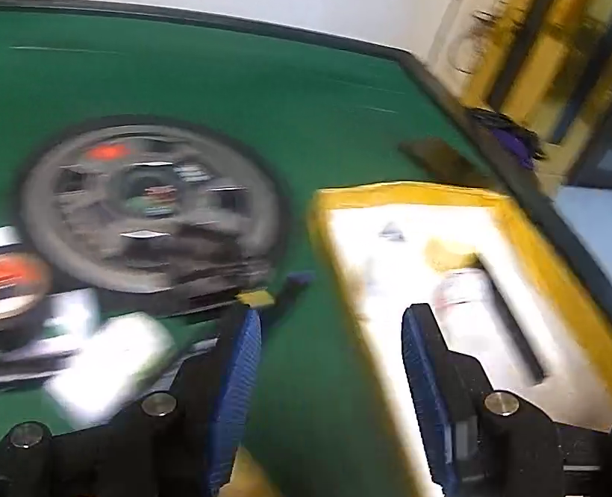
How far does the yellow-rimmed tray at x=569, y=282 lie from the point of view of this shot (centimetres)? Around 31.7 centimetres.
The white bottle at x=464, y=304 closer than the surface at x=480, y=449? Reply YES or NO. NO.
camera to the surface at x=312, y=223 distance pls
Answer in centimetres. That's 35.9 centimetres.
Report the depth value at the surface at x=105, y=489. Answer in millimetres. The surface at x=105, y=489 sits about 58 millimetres away.
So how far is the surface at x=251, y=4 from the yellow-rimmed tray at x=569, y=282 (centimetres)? Roughly 122.9 centimetres.
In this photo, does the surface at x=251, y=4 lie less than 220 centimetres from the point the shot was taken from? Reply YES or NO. YES.
